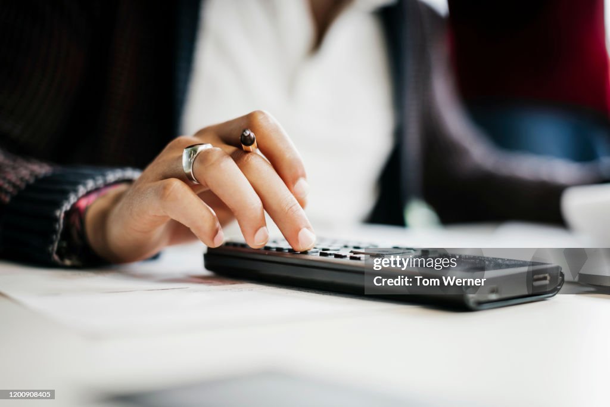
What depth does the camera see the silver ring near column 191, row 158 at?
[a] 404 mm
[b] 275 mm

a

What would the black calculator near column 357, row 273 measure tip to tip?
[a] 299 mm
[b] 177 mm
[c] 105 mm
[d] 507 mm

b

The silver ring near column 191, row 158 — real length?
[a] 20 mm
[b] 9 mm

a

